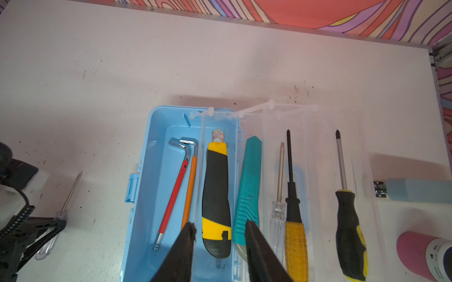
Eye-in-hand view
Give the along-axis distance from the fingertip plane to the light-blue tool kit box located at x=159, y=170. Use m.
0.194 metres
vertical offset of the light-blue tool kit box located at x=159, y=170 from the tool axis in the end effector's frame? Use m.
down: 0.104 metres
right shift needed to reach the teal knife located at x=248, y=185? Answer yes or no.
yes
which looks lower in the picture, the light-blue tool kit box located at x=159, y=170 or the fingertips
the fingertips
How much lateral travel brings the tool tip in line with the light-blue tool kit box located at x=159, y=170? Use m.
left: 0.110 metres
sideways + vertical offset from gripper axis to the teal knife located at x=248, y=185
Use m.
right: 0.046 metres, down: 0.066 metres
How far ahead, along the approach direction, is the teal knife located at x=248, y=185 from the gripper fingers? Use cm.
11.0 centimetres
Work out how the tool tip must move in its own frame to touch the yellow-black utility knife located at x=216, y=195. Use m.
right: 0.002 metres, down: 0.072 metres, forward: 0.100 metres
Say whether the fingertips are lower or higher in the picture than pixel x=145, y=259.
higher
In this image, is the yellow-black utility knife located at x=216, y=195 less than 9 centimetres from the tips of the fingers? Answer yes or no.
no
